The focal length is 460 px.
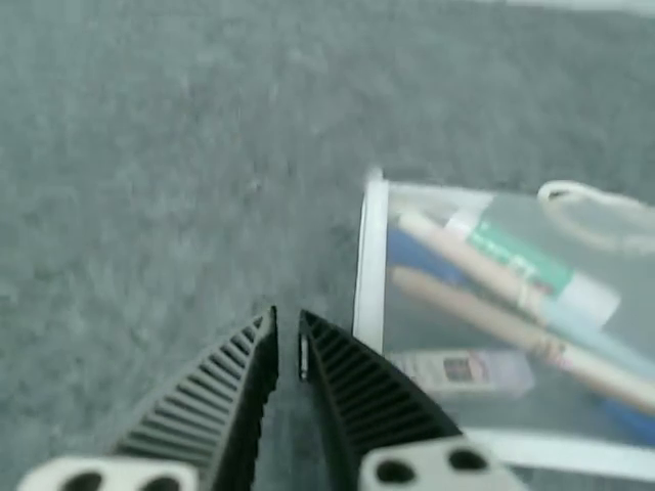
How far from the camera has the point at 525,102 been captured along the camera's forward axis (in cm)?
28.1

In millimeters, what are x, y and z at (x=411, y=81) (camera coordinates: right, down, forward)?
(51, -101, 277)

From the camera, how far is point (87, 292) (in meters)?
0.194

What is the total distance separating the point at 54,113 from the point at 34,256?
87 mm

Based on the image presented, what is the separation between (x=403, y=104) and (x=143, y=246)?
161mm

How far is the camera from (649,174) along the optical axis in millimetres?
258

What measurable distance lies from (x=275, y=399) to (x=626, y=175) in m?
0.224

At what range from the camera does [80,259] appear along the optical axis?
0.201 meters

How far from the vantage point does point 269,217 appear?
0.219 metres

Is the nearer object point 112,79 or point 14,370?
point 14,370

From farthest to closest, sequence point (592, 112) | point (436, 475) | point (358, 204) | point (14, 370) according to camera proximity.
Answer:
point (592, 112) > point (358, 204) > point (14, 370) > point (436, 475)

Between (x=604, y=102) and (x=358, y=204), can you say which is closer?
(x=358, y=204)

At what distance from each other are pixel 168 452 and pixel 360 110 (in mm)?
217

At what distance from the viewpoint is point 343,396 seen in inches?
3.74

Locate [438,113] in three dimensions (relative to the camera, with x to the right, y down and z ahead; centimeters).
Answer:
(6.4, -7.8, 26.5)

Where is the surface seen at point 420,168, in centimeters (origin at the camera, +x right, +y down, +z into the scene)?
(4.9, -4.3, 24.4)

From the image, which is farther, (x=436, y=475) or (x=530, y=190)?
(x=530, y=190)

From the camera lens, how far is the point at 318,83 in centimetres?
26.9

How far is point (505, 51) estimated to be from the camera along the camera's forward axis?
306 millimetres

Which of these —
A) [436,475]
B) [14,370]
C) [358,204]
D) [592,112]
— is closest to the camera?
[436,475]

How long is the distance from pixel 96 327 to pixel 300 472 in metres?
0.098

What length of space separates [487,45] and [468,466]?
0.981 ft

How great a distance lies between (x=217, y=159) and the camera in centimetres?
23.5
